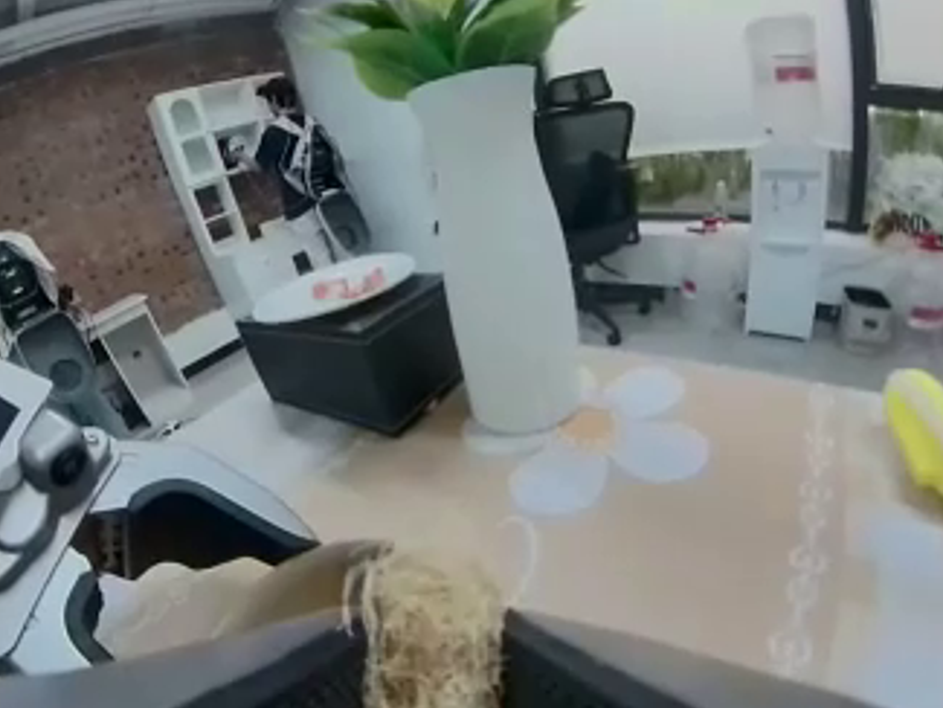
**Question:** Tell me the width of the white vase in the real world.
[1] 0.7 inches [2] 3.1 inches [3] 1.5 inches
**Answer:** 2

